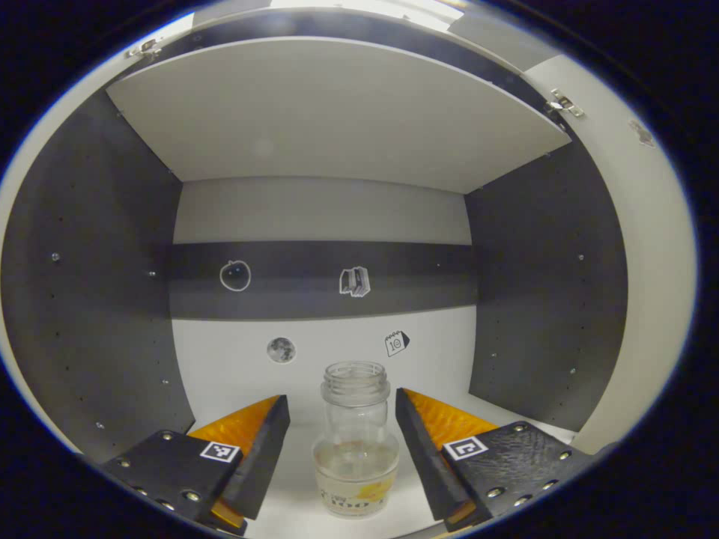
Depth reading at point (184, 316)? (in centimeters) ~26.8 centimetres
How far off is point (449, 209) from point (359, 311)? (in centimeters) ~27.0 centimetres
Is point (483, 373) nearer the camera than point (532, 215), or is it the reverse? point (532, 215)
Work out how far point (359, 311) is from the camera's viewpoint. (in centimeters) ~34.4 centimetres
Tell me the distance from the camera to point (477, 239). (in centimeters) ~40.9 centimetres
Estimate the camera's range to point (449, 209). (in centimeters) ~41.6 centimetres
